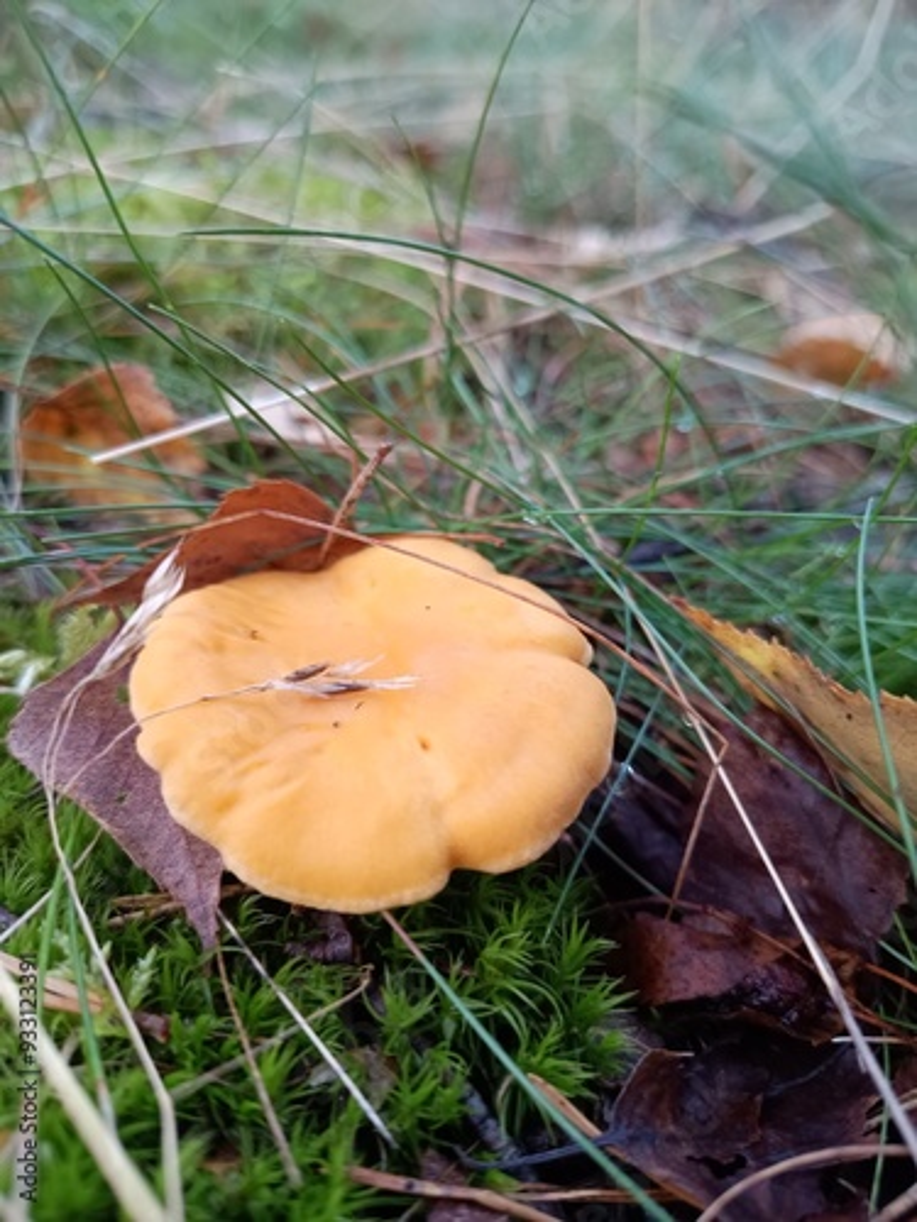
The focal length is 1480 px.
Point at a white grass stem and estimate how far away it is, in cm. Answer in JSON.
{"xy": [311, 1035], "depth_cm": 15.1}
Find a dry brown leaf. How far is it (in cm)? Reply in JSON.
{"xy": [243, 541], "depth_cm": 18.7}
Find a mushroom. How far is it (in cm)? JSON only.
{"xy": [390, 736], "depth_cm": 16.1}
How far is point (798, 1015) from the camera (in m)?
0.166
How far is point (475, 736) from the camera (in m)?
0.160
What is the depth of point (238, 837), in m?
0.151
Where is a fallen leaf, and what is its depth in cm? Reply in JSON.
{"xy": [742, 893], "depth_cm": 17.8}
